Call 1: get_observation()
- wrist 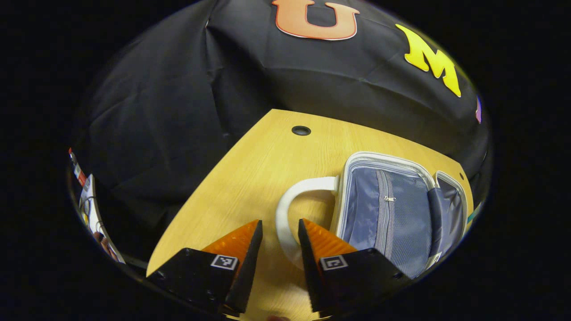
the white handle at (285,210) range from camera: 14.5 cm.
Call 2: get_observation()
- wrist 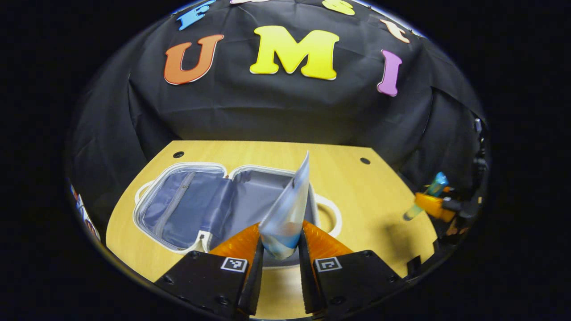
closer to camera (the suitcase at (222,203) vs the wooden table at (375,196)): The suitcase.
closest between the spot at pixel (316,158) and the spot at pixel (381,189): The spot at pixel (381,189).
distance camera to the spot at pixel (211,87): 43.8 cm.
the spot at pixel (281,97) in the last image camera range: 49.1 cm.
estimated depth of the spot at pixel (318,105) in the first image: 40.9 cm.
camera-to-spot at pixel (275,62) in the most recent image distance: 40.3 cm.
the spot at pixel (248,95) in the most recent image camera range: 47.6 cm.
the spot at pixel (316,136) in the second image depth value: 61.1 cm.
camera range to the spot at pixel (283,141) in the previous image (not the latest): 30.0 cm.
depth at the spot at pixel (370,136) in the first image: 34.7 cm.
